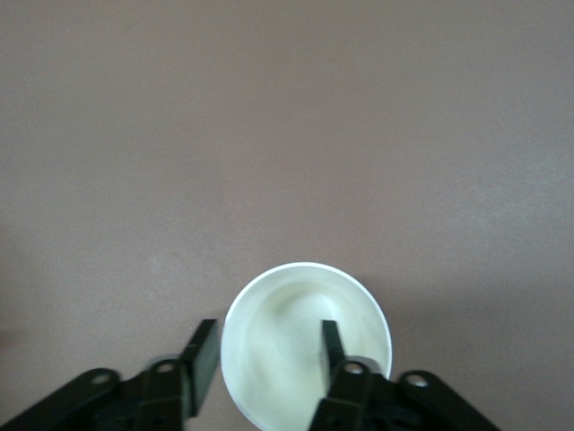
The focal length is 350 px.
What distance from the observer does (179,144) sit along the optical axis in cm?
27.1

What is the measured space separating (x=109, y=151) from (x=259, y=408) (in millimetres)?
223

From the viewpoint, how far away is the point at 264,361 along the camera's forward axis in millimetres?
193

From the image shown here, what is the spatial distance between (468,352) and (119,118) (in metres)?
0.310

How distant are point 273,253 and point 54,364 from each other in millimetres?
170

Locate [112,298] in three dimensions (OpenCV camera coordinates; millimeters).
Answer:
(-127, 57, 247)

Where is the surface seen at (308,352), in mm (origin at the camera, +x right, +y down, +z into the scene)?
(12, 85, 223)

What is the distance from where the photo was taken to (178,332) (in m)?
0.240

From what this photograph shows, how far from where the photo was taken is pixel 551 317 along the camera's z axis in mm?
230

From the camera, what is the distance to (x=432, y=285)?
238mm

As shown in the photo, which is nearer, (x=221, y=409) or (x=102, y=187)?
(x=221, y=409)

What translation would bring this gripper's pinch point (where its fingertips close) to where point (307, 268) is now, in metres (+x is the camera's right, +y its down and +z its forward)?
(0.019, -0.039, 0.002)

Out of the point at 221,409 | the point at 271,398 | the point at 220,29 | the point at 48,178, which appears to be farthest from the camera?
the point at 220,29

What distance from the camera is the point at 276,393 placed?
0.176 m

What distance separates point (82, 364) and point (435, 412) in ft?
0.780

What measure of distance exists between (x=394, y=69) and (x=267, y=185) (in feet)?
0.455

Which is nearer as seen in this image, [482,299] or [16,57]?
[482,299]

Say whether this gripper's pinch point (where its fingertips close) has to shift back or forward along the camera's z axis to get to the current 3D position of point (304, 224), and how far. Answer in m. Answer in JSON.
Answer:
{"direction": "forward", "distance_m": 0.088}

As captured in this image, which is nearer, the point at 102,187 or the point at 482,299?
the point at 482,299

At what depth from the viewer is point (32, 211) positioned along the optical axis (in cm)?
26.5

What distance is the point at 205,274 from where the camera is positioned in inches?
9.75

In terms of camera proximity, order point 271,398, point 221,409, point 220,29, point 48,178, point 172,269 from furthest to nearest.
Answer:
point 220,29, point 48,178, point 172,269, point 221,409, point 271,398

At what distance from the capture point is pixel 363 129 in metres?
0.267

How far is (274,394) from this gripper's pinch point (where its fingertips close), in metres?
0.027

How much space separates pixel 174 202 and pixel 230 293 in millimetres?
81

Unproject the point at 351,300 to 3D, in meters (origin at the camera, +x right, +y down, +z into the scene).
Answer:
(0.034, 0.044, 0.191)

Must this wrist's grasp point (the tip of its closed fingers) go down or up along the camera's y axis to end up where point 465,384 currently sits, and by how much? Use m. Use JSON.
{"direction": "down", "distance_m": 0.045}
